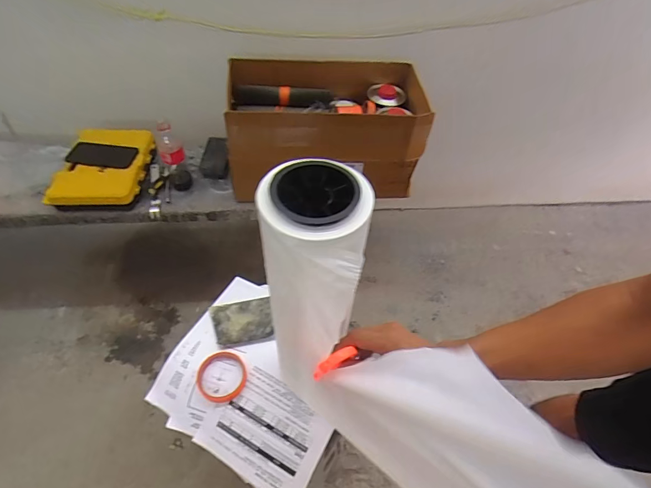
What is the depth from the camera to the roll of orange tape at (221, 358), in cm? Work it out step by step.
Opposite edges: (221, 350), (221, 403)
Physical size parallel to the image plane ≈ 9.6 cm
Size in pixels = 403 − 350 = 53 px
Focal length ≈ 370 px
Depth = focal length × physical size / size in pixels = 370 × 9.6 / 53 = 67.0 cm
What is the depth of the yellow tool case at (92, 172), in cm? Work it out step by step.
Opposite edges: (43, 202), (153, 134)
Physical size parallel to the image plane ≈ 32.9 cm
Size in pixels = √((153 − 43)² + (202 − 134)²) = 129 px
Depth = focal length × physical size / size in pixels = 370 × 32.9 / 129 = 94.4 cm
